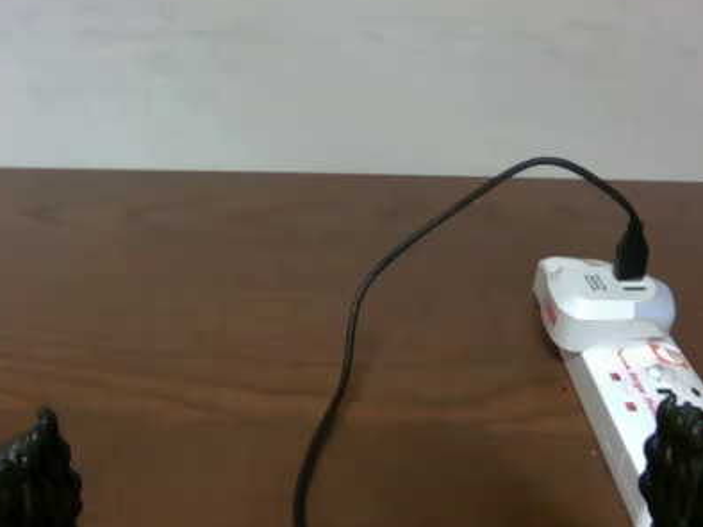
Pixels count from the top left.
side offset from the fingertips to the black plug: Right: 16.2 centimetres.
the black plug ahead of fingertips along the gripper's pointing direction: 23.4 centimetres.
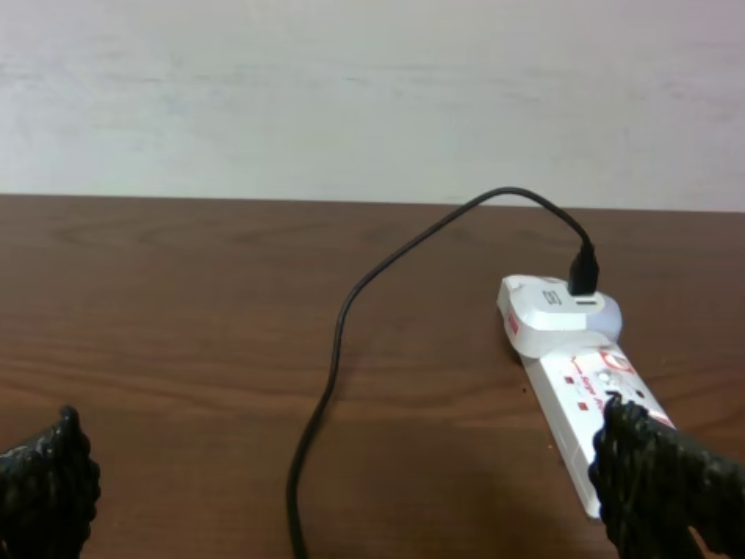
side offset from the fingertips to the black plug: Right: 16.2 centimetres.
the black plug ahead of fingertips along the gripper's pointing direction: 23.3 centimetres.
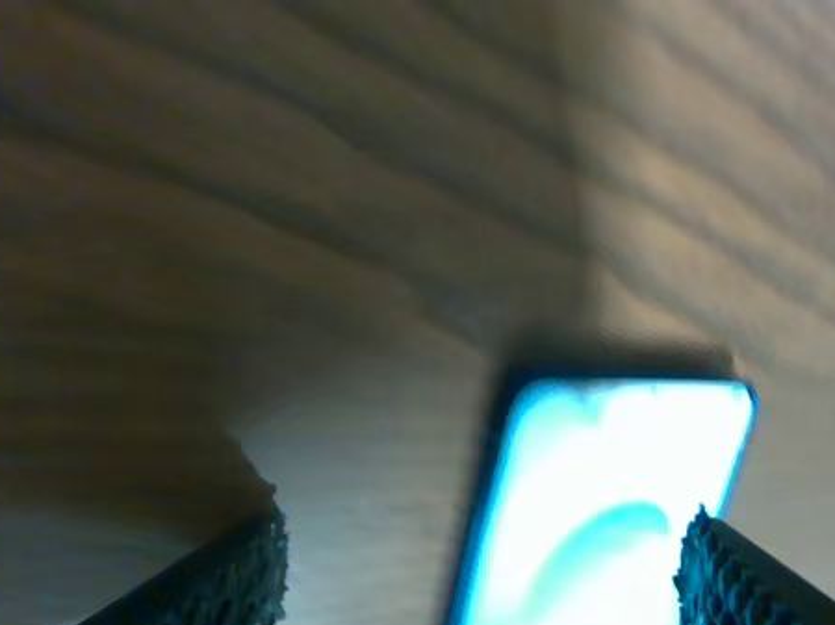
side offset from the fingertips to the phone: Right: 2.8 centimetres.
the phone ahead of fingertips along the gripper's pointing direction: 3.1 centimetres.
